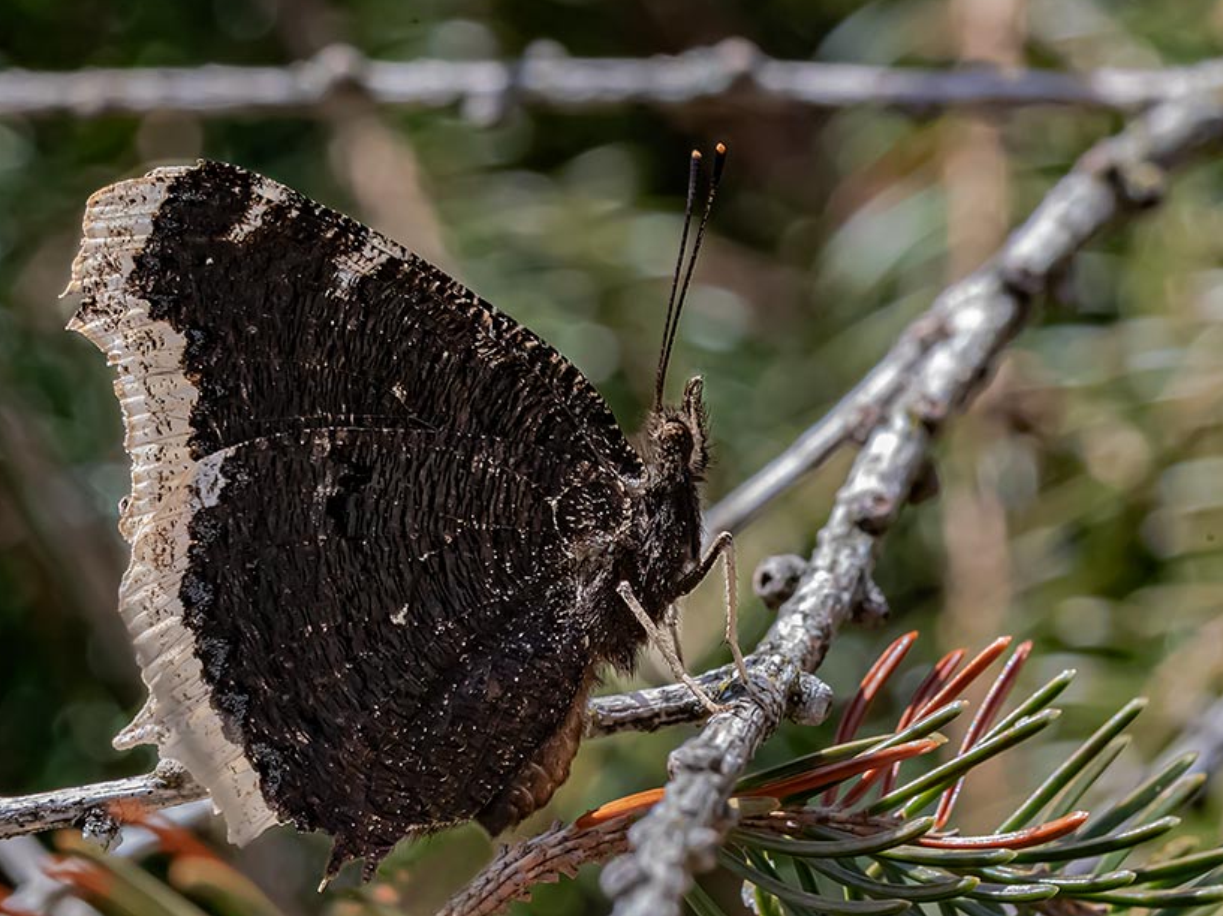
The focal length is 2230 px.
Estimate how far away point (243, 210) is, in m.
0.125
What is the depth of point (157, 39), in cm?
17.6
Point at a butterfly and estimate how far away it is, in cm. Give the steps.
Location: (367, 515)
Edge pixels: (153, 171), (547, 800)
Span in pixels = sqrt((547 - 153)^2 + (800 - 171)^2) = 742 px
Real span ≈ 4.2 cm
Distance from the camera = focal length * real span / span in pixels = 2230 * 4.2 / 742 = 12.6 cm
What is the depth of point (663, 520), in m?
0.130
